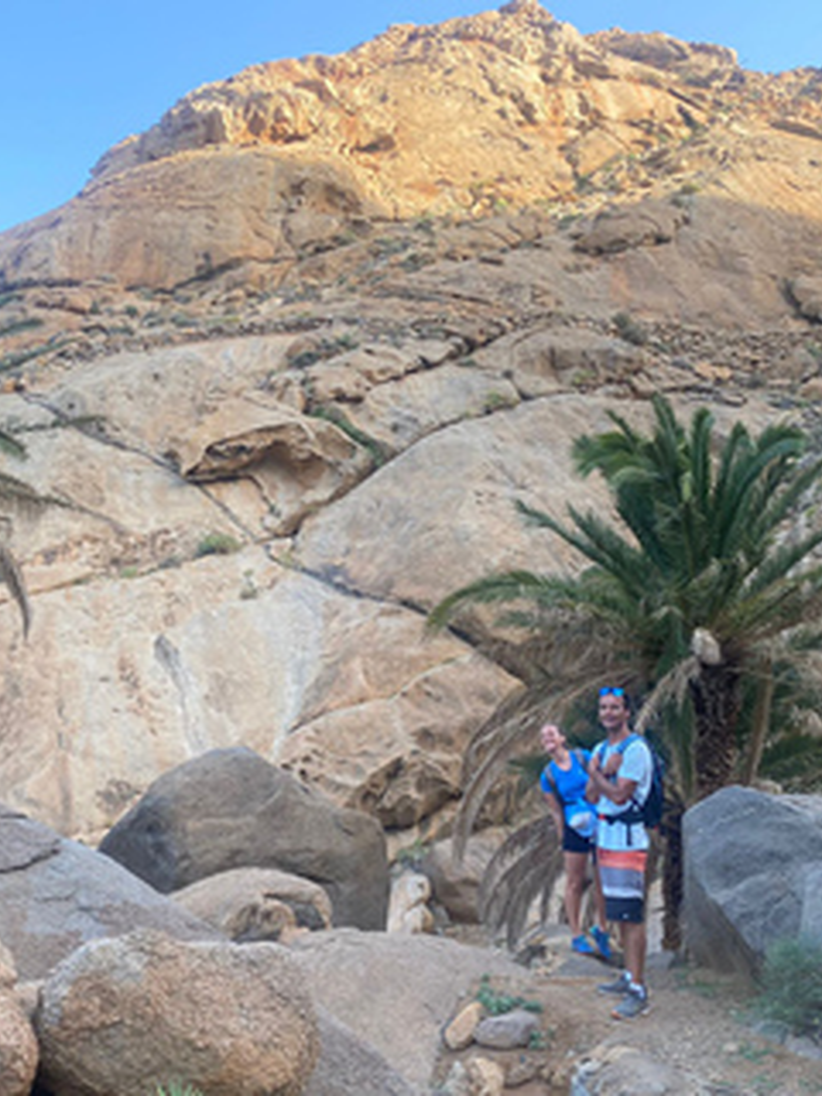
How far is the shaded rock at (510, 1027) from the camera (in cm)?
698.8
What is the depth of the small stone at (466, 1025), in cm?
717.6
